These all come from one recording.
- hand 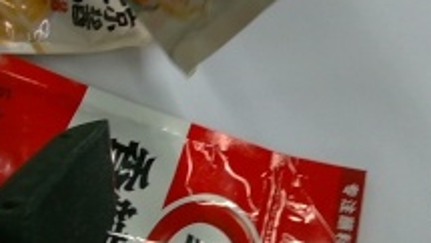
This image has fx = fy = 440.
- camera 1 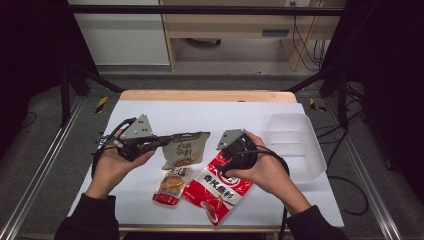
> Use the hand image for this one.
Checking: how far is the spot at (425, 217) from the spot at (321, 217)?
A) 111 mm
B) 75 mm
B)
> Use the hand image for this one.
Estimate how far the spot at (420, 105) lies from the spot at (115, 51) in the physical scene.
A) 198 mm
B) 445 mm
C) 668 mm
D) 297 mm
A)
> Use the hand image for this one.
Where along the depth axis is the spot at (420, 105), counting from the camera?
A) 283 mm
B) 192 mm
A)
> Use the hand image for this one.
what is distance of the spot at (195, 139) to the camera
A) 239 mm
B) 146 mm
A)
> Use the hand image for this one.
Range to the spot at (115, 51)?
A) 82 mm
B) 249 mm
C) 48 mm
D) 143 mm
B)
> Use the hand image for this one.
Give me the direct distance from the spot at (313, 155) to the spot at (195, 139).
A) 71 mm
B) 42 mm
A)
